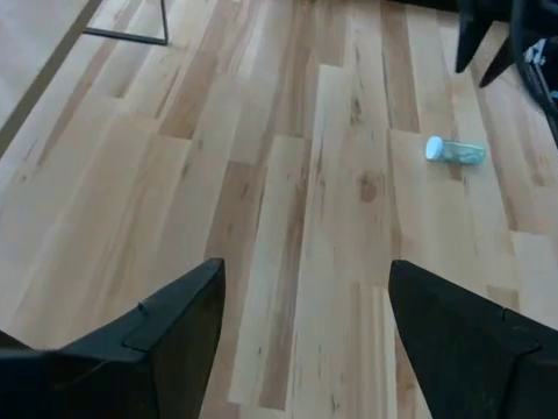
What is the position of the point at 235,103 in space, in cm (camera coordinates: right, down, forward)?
(-5.2, -12.8, 45.4)

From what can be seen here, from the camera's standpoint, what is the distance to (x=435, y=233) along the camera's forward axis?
38.7cm

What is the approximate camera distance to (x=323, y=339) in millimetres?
317

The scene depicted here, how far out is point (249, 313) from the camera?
321mm

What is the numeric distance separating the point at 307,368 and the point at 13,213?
0.974 feet

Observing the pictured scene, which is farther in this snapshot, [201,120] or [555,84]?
[555,84]

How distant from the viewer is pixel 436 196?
0.413 metres

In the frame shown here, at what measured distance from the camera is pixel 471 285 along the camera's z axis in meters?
0.359

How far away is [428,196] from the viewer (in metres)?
0.412

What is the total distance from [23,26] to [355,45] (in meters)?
0.420

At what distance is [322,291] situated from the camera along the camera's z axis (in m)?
0.339

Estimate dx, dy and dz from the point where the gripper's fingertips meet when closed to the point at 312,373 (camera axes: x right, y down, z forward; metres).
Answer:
(0.016, 0.112, 0.192)

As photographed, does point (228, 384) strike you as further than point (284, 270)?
No

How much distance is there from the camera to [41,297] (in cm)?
30.6

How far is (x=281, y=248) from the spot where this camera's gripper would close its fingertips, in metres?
0.249

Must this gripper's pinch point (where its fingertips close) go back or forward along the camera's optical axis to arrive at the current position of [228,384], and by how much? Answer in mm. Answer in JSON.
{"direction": "forward", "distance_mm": 180}

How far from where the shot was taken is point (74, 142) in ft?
1.293

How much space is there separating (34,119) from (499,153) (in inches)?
21.23

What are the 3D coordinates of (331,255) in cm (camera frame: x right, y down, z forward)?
(5.1, 4.4, 36.0)

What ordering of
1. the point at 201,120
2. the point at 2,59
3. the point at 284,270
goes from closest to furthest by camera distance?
the point at 2,59, the point at 284,270, the point at 201,120

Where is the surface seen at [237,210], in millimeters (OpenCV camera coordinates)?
(-41, 1, 373)

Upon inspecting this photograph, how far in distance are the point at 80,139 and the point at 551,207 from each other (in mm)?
525

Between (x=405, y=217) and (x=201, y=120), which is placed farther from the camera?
(x=201, y=120)

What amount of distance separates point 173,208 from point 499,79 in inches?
19.57

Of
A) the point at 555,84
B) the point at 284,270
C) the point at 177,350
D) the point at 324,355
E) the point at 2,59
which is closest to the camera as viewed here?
the point at 177,350

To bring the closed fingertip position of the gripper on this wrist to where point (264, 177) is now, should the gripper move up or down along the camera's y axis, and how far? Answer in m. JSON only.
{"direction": "up", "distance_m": 0.054}

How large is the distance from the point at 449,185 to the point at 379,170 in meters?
0.081
